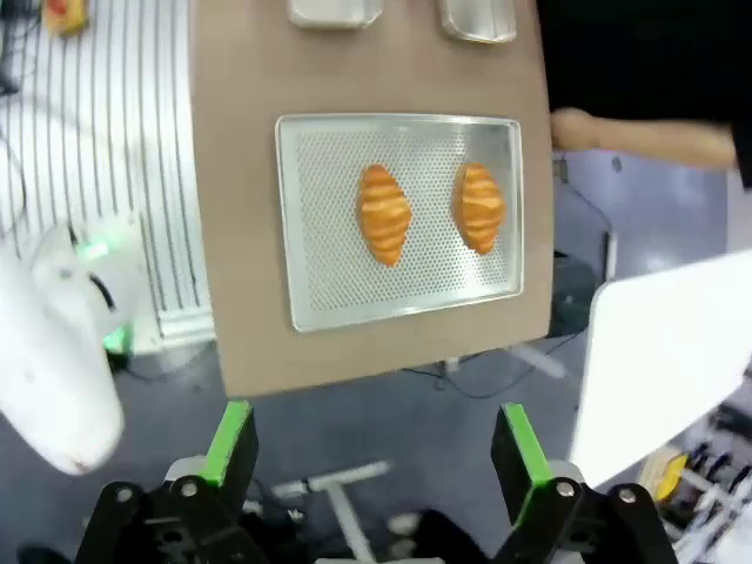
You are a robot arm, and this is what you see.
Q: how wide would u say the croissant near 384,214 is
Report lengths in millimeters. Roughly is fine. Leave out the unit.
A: 73
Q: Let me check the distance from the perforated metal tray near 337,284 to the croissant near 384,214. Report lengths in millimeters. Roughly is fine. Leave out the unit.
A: 126
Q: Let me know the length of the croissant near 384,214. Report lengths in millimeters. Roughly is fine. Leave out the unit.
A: 139
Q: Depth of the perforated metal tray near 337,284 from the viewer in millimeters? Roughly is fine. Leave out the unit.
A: 623
